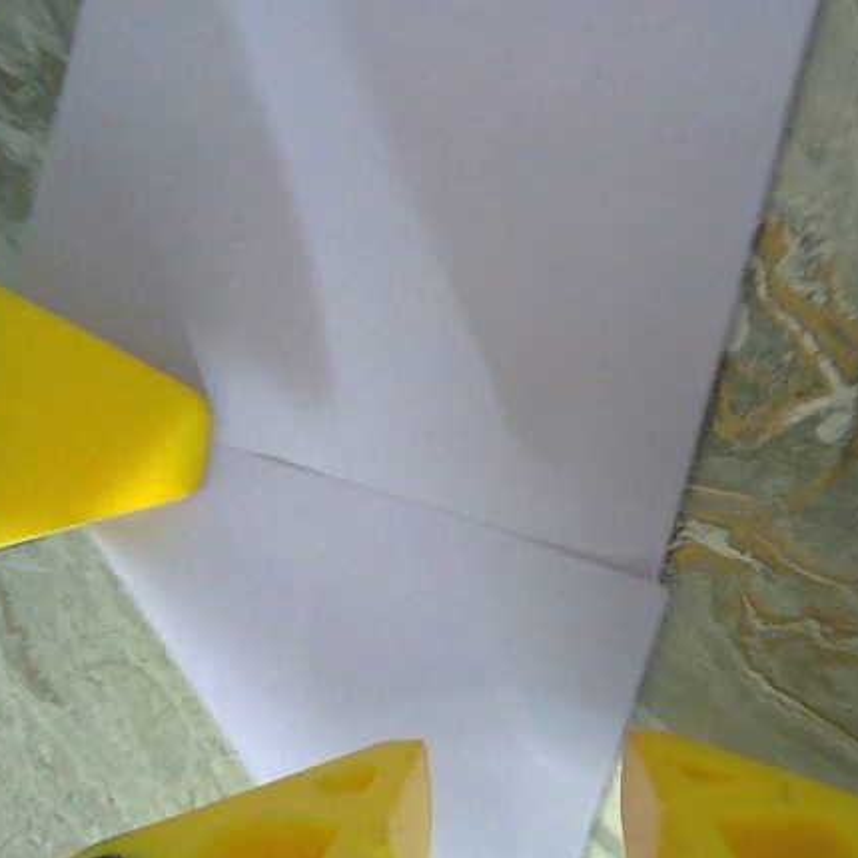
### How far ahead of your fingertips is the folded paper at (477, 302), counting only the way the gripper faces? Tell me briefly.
Looks like 5.4 cm.

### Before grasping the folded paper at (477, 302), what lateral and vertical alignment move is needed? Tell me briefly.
The offset is 0.7 cm to the left and 4.5 cm up.

